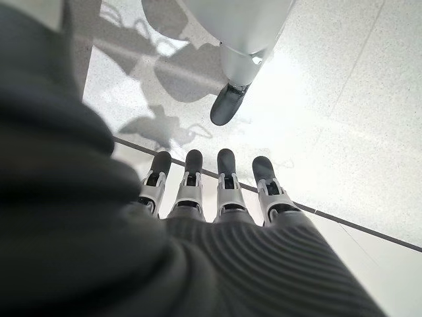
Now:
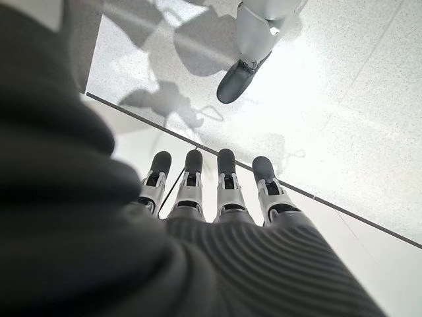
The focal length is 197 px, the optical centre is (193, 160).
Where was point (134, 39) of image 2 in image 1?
[125, 70]
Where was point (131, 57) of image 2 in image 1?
[123, 88]
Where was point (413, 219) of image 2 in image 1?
[415, 224]
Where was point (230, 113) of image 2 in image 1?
[224, 134]
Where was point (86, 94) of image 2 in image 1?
hidden
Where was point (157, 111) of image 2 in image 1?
[151, 136]
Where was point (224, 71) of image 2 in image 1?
[215, 95]
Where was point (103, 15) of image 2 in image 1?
[94, 49]
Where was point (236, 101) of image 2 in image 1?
[229, 122]
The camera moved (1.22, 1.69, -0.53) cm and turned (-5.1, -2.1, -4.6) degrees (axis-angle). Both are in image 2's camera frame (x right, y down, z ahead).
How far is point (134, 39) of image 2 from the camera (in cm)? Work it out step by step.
Match in image 1: (125, 70)
Lens distortion: small
With the camera's turn undone = (125, 70) rotated by (5.1, 2.1, 4.6) degrees = (138, 44)
Parallax in y = 44 - 39 = 5 px, too small to triangulate
Depth by eye ≈ 54.3 cm
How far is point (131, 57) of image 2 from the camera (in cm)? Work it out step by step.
Match in image 1: (123, 88)
Lens distortion: small
With the camera's turn undone = (123, 88) rotated by (5.1, 2.1, 4.6) degrees = (135, 63)
Parallax in y = 63 - 57 = 6 px, too small to triangulate
Depth by eye ≈ 55.9 cm
